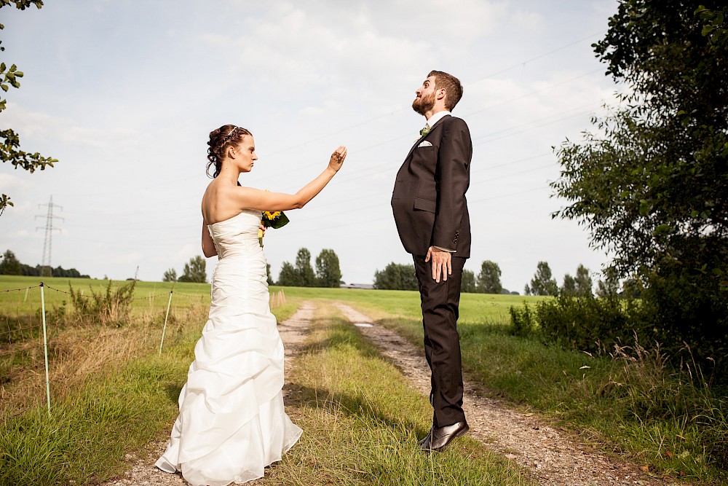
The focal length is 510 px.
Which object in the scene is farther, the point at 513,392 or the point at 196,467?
the point at 513,392

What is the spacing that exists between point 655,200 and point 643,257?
17.0ft

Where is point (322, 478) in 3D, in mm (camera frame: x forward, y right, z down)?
(3662, -294, 1678)

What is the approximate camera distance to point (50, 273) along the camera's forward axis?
63.3 meters

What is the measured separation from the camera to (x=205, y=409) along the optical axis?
399 centimetres

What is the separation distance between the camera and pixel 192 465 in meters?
3.83

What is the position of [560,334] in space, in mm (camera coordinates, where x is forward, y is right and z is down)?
(10398, 3976, 1859)

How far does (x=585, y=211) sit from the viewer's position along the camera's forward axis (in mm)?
10570

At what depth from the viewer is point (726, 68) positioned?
6805mm

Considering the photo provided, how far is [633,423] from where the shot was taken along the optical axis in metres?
4.91

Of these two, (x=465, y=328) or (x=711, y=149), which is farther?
(x=465, y=328)

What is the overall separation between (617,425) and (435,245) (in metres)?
2.84

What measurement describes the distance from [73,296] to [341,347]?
16.7ft

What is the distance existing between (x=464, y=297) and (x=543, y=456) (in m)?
56.1

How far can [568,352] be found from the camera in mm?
8500

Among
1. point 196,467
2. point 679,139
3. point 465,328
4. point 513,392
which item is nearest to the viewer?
point 196,467

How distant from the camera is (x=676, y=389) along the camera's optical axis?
538cm

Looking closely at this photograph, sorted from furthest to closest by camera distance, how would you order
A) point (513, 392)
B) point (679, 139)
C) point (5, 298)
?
point (5, 298) > point (679, 139) > point (513, 392)

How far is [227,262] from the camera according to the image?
14.3 ft

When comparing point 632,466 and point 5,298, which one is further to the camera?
point 5,298

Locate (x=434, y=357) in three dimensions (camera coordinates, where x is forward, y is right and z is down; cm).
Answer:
(397, 55, 88)

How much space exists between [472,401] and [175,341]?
18.1 ft

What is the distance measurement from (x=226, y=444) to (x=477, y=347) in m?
7.09
